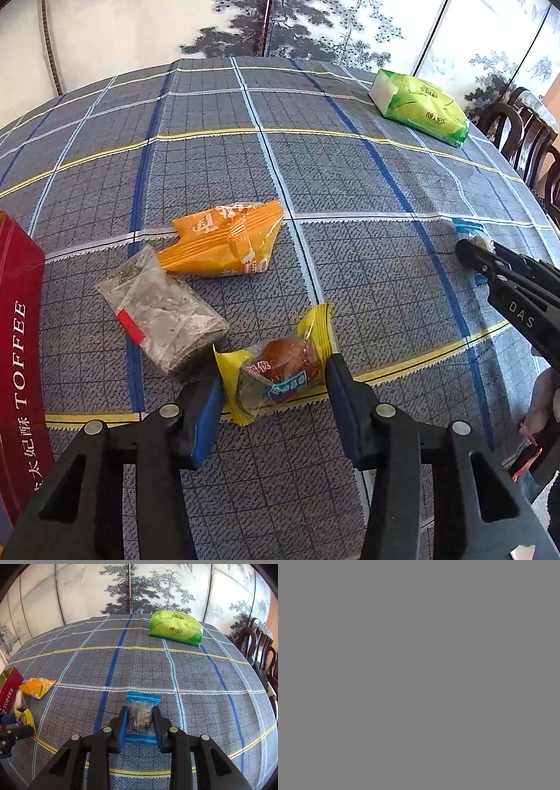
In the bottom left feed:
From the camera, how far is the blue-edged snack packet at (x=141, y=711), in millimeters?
~111 mm
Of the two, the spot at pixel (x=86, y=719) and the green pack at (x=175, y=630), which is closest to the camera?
the spot at pixel (x=86, y=719)
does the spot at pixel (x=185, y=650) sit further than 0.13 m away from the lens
yes
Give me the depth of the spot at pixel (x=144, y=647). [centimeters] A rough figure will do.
~22 cm
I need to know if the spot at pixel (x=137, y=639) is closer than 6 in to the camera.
no
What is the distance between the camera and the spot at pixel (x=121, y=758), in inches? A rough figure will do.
~4 in
